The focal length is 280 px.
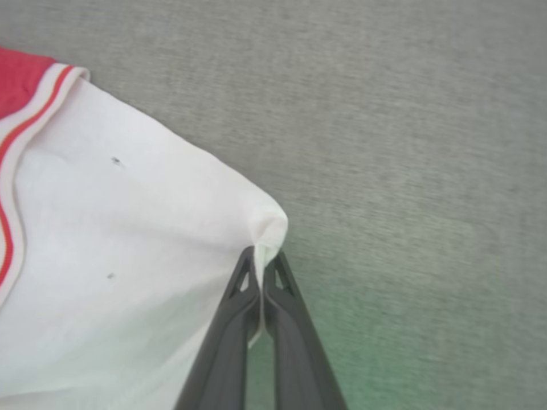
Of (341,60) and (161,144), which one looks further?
(341,60)

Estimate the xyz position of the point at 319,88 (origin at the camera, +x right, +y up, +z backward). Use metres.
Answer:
(0.020, 0.051, -0.123)

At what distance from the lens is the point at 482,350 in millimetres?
106

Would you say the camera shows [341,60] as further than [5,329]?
Yes

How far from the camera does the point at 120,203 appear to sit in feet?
0.333

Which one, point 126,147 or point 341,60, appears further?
point 341,60

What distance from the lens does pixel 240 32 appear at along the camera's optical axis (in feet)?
0.418

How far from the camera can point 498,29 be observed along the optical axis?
14.1 cm

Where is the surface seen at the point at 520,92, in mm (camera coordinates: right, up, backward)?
(114, 52, -132)

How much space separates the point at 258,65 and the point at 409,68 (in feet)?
0.225

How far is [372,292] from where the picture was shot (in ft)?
0.352

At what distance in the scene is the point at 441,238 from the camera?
0.113 meters

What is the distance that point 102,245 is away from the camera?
0.327 feet

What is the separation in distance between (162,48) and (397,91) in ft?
0.351

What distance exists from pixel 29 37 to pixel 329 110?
0.145m

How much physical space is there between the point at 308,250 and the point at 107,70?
0.384 feet

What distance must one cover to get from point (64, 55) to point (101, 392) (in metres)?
0.142

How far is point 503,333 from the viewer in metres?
0.108

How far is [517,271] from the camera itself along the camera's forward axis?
11.3cm

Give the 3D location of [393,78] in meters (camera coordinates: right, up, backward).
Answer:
(0.053, 0.057, -0.127)

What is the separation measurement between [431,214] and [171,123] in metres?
0.112
